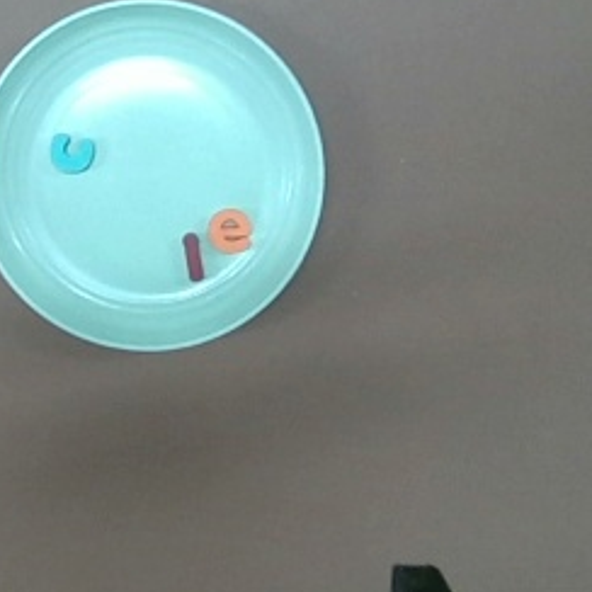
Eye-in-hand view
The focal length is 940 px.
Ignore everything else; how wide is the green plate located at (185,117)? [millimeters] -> About 199 millimeters.
